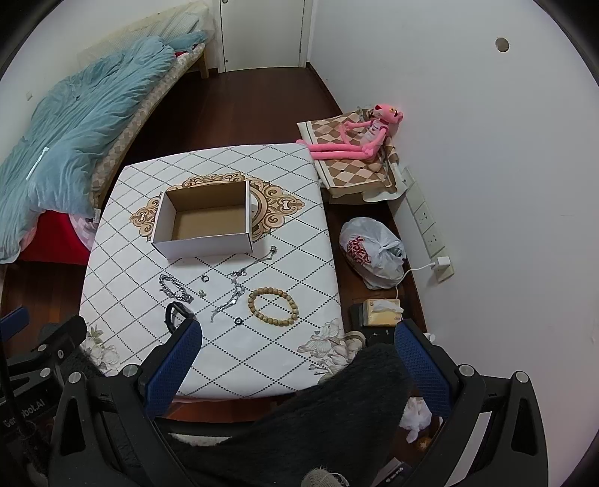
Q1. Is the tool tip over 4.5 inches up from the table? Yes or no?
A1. yes

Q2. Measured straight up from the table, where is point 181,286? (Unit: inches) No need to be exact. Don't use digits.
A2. zero inches

